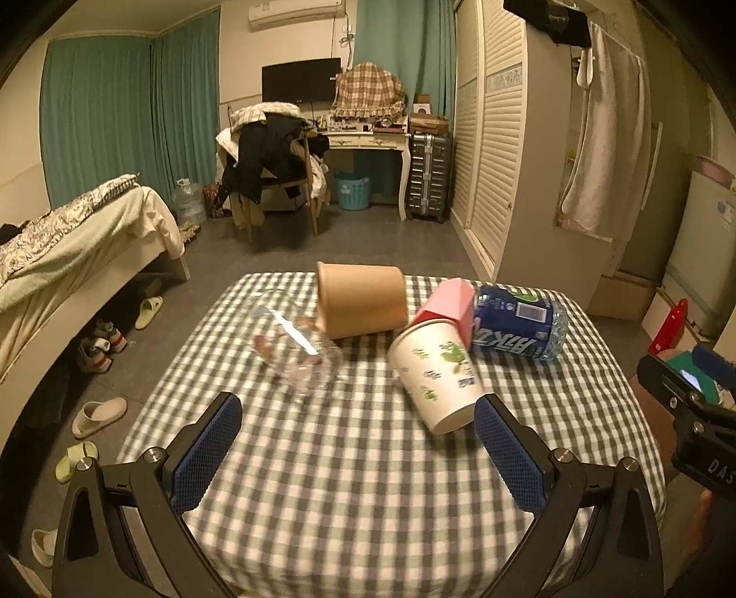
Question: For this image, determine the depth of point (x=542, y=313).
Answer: 25 cm

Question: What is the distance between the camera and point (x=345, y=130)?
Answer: 180 cm

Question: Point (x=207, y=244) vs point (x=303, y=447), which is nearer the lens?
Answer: point (x=303, y=447)

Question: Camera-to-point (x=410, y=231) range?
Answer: 197 cm

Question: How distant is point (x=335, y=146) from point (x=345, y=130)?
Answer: 15 cm

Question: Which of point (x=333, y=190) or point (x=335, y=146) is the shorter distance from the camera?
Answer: point (x=335, y=146)

